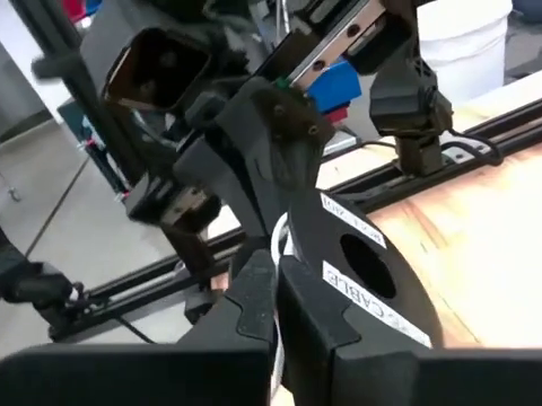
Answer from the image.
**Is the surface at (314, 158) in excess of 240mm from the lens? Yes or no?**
no

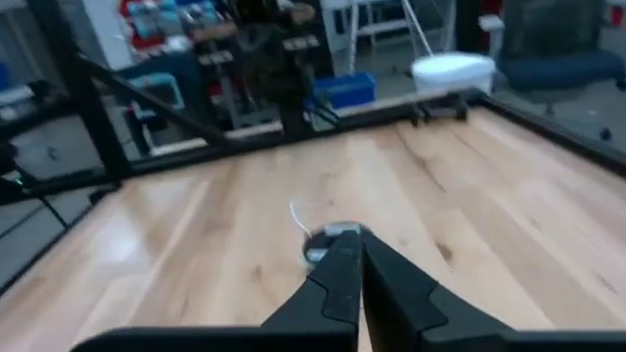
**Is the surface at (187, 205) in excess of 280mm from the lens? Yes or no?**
yes

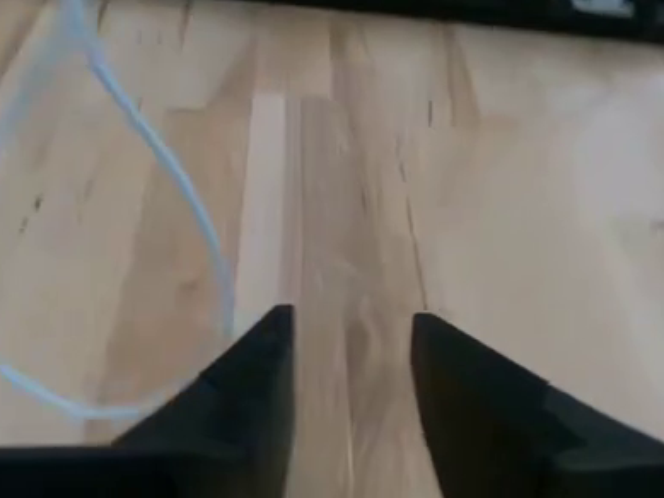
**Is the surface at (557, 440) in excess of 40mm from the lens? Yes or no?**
yes

